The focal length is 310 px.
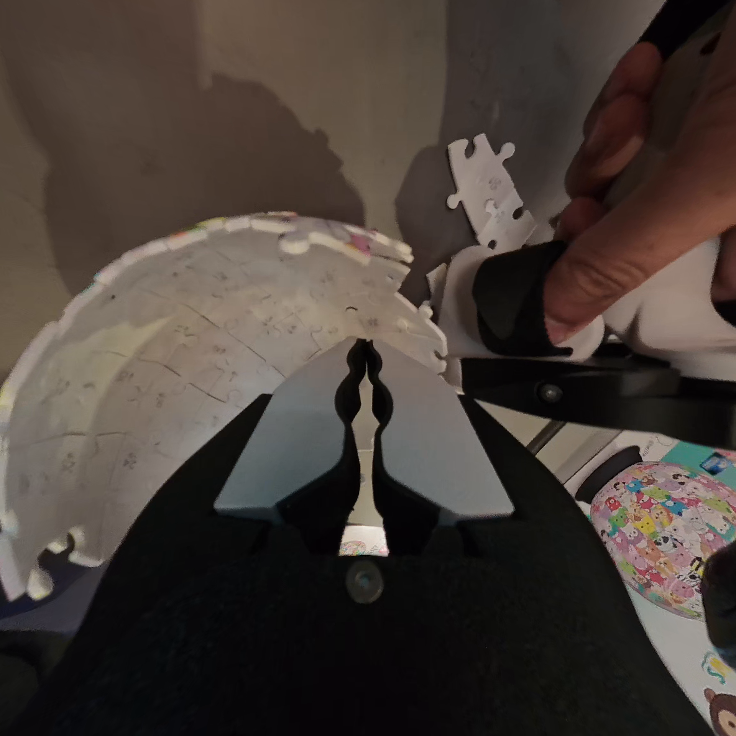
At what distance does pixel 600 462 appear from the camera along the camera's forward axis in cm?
32.4

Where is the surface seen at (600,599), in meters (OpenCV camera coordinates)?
(0.038, 0.038, 0.051)

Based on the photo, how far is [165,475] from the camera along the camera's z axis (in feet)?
0.405

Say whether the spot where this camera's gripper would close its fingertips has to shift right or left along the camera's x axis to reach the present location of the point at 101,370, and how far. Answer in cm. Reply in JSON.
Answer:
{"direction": "left", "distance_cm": 7.5}

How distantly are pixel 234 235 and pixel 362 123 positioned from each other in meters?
0.083

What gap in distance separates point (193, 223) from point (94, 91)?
0.041m

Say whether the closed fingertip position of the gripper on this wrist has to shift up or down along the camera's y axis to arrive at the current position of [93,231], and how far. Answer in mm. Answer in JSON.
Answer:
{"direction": "up", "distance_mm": 40}

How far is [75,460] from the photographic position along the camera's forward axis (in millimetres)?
84

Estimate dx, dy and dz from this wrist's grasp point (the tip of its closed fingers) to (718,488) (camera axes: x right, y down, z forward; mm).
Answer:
(282, 108, 105)

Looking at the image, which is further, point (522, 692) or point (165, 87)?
point (165, 87)

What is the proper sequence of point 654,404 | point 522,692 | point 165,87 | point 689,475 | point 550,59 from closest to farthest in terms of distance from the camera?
point 522,692, point 654,404, point 165,87, point 550,59, point 689,475

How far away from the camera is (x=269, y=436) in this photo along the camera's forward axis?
7.9 cm

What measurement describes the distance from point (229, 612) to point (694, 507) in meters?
0.369

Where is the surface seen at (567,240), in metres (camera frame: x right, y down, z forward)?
(0.067, -0.043, 0.104)

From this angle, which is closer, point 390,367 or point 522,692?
point 522,692

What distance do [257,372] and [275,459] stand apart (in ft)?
0.289

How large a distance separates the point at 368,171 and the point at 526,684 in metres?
0.150

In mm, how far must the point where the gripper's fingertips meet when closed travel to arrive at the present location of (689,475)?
318

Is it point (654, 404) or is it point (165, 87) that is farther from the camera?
point (165, 87)

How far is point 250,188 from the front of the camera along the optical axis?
0.119m

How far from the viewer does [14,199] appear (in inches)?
4.06

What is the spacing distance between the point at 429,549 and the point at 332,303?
93 mm

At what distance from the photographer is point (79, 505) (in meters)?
0.086

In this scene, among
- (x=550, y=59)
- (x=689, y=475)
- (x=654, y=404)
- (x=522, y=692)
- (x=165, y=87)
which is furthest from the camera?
(x=689, y=475)

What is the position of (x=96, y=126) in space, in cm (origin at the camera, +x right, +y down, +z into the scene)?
(-8.7, -7.7, 9.9)

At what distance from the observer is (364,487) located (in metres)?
0.248

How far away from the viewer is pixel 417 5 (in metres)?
0.103
